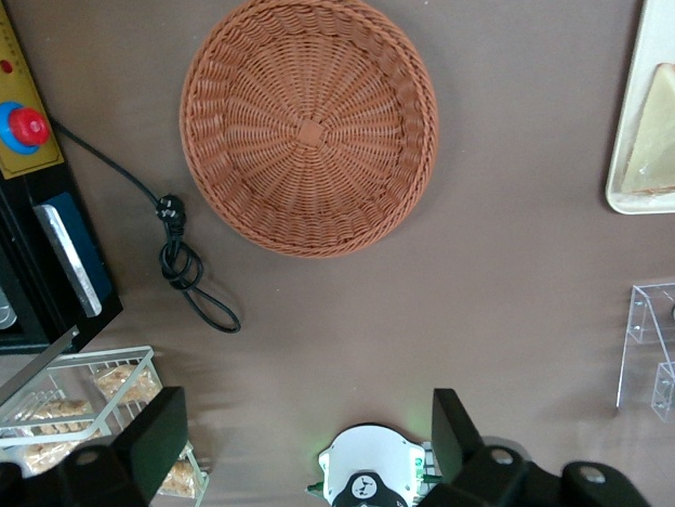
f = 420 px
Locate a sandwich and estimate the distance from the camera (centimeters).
(x=661, y=130), 46 cm

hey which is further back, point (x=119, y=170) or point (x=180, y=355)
point (x=180, y=355)

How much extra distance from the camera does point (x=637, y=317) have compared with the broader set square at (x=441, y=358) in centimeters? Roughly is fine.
not found

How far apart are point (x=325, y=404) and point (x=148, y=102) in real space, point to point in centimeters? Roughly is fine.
about 53 cm

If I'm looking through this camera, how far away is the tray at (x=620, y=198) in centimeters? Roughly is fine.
about 52 cm

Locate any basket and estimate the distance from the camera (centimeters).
(x=309, y=122), 50 cm

